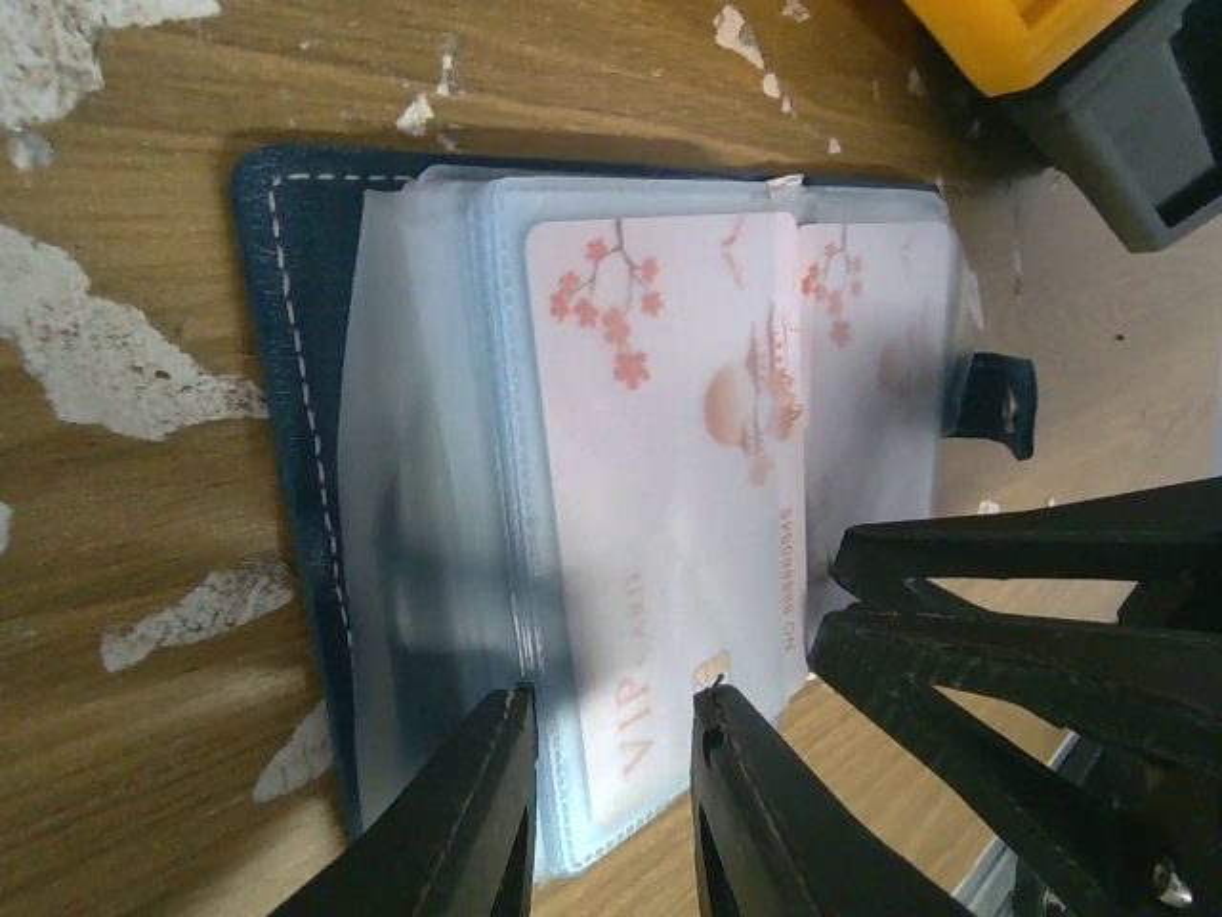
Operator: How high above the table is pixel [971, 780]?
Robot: Its height is 4.3 cm.
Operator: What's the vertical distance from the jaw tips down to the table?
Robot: The tips are 2.3 cm up.
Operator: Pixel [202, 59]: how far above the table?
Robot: Its height is 0.0 cm.
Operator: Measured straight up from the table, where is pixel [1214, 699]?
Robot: Its height is 7.5 cm.
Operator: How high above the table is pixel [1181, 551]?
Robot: It's 6.4 cm up.
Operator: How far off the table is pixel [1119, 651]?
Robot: Its height is 6.3 cm.
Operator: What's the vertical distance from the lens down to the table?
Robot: It's 8.7 cm up.
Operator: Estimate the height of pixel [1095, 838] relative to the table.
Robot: It's 6.1 cm up.
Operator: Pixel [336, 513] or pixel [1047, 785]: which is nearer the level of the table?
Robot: It's pixel [336, 513].
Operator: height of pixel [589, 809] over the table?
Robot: Its height is 1.5 cm.
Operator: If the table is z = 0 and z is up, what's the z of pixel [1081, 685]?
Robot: Its height is 6.0 cm.
